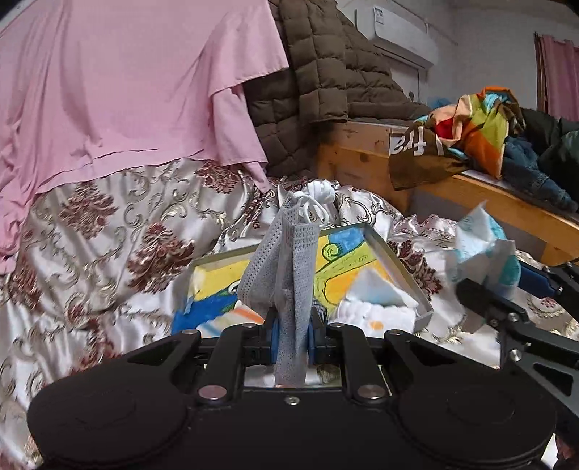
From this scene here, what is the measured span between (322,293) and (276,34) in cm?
73.9

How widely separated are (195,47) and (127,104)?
33.9 cm

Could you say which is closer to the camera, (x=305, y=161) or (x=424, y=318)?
(x=424, y=318)

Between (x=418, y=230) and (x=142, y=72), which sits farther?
(x=142, y=72)

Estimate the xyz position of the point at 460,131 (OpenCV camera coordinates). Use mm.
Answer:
(346, -244, 442)

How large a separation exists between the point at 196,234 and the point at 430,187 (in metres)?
0.519

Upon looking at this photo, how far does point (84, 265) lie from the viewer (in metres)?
0.427

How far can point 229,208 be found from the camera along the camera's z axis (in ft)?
2.112

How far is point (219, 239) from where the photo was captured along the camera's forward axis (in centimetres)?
57.5

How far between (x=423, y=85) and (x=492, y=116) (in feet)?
6.073

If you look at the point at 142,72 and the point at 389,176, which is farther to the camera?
the point at 142,72

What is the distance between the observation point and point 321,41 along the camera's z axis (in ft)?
1.935

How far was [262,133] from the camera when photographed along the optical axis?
29.97 inches

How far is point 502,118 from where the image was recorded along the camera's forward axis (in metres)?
0.379

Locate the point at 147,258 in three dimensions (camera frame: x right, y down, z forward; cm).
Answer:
(-28.2, 1.8, 47.4)

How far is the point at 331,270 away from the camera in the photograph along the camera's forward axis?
47.2 centimetres

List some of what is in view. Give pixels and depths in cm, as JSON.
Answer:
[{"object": "bed", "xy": [109, 231], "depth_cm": 50.8}, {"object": "shallow tray", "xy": [398, 267], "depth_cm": 42.2}, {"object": "folded grey mask", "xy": [286, 263], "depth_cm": 13.4}]

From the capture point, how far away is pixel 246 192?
0.688 metres
